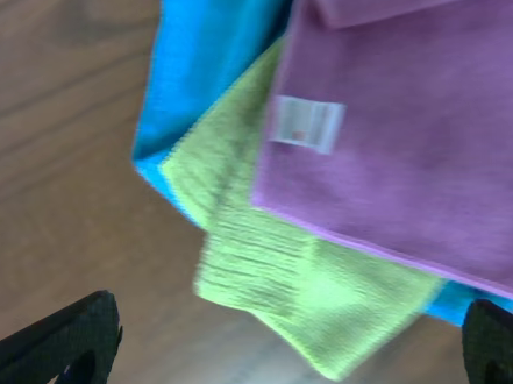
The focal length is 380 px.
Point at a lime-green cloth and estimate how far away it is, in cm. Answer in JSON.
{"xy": [336, 298], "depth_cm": 17.9}
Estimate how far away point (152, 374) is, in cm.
21.1
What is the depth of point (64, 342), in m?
0.07
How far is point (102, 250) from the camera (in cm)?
21.8
